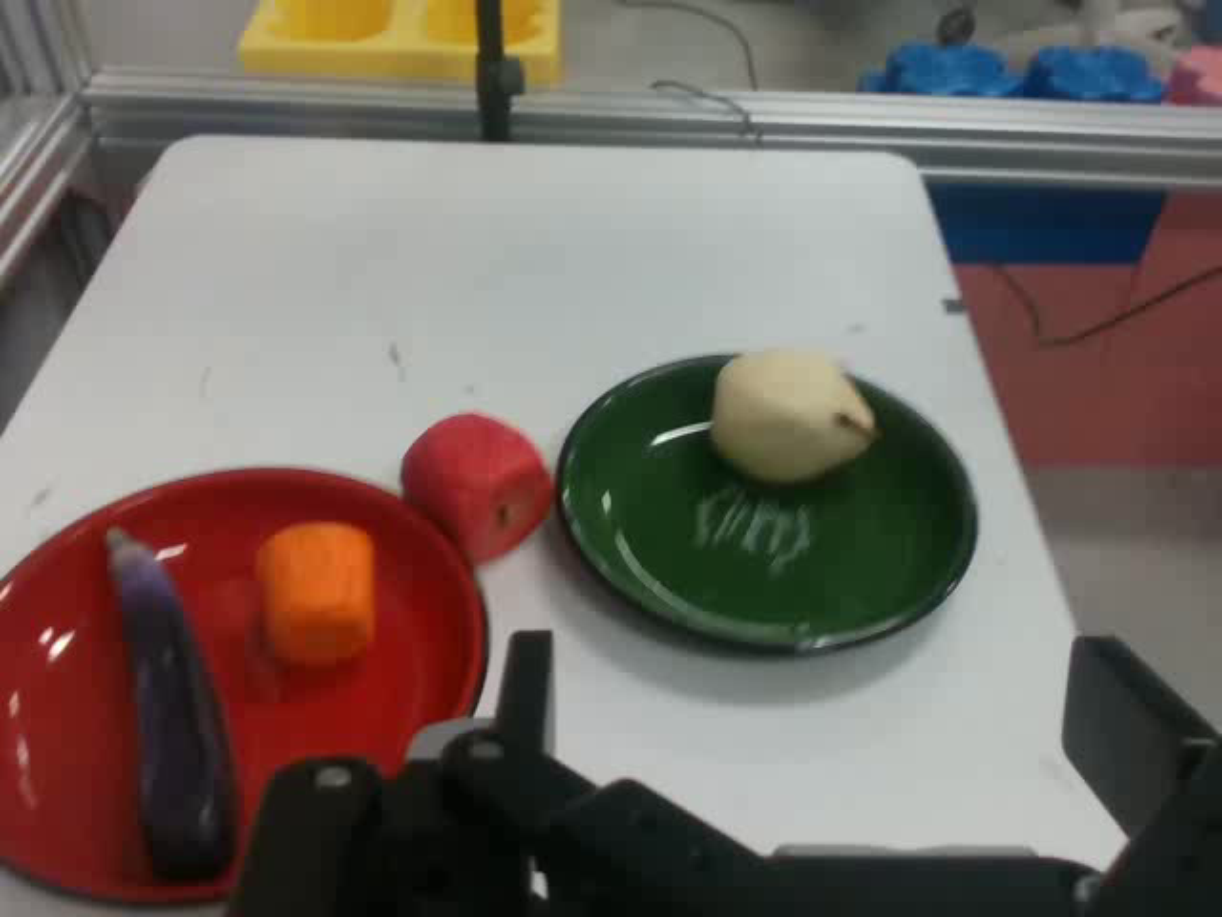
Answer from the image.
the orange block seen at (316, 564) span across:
4.9 cm
